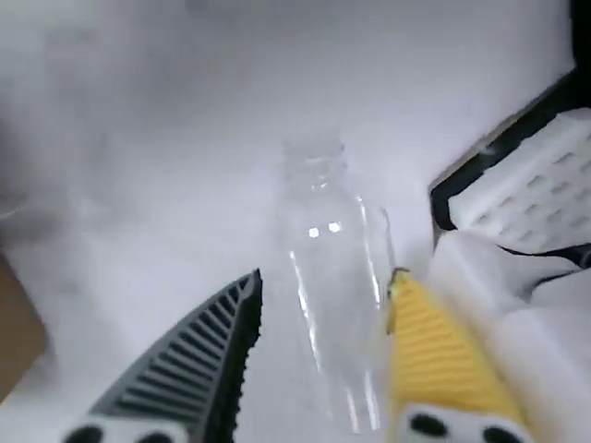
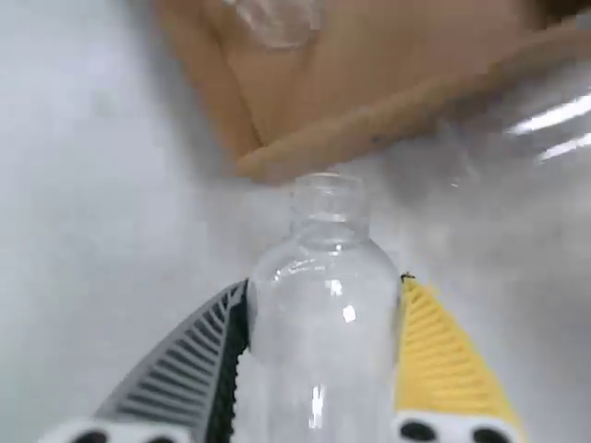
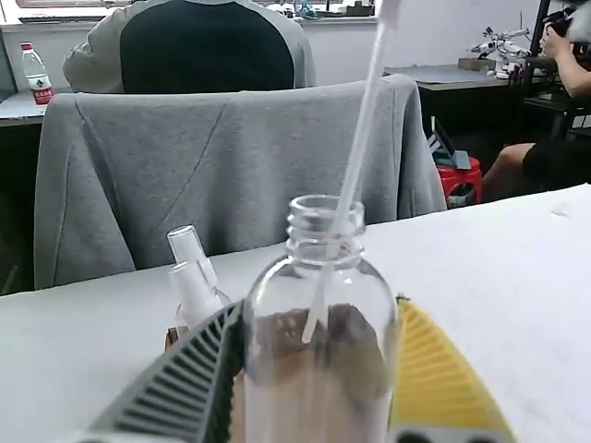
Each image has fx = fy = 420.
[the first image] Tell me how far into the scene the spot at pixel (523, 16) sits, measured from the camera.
147 millimeters
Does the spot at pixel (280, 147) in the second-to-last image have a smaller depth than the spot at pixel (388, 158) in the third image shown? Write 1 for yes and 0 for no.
1
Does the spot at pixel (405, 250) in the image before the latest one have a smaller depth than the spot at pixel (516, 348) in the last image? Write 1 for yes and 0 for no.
1
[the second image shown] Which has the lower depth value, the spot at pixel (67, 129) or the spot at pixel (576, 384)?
the spot at pixel (576, 384)
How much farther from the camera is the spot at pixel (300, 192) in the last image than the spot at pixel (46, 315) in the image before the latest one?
343 millimeters
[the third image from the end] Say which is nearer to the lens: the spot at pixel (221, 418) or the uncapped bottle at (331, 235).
the spot at pixel (221, 418)
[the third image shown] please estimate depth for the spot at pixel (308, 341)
100 millimeters
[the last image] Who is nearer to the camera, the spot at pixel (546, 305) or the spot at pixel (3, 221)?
the spot at pixel (546, 305)
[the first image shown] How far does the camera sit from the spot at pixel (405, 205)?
174 millimeters
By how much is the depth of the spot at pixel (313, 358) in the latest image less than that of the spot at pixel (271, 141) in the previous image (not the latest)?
92 millimeters
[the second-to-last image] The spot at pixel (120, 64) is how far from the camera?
203 millimeters
